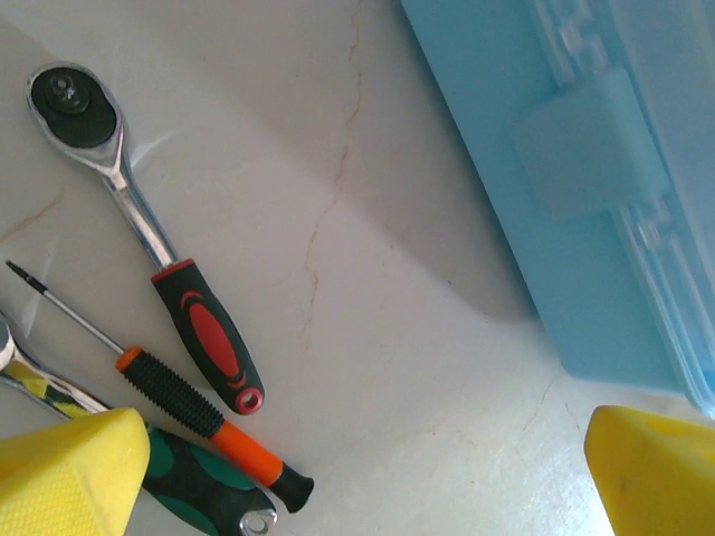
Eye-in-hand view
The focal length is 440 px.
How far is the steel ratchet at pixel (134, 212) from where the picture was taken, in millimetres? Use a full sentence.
The steel ratchet at pixel (134, 212) appears at a camera distance of 169mm.
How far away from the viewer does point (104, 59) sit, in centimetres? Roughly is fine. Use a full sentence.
Seen from the camera, point (104, 59) lies at a depth of 17cm.
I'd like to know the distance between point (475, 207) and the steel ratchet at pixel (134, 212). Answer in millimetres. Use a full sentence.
Point (475, 207) and the steel ratchet at pixel (134, 212) are 170mm apart.
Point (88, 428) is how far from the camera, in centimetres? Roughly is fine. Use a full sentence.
The depth of point (88, 428) is 8cm.
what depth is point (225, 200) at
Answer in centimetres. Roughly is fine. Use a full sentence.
Relative to the camera, point (225, 200) sits at a depth of 19cm.
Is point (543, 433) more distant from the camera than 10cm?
yes
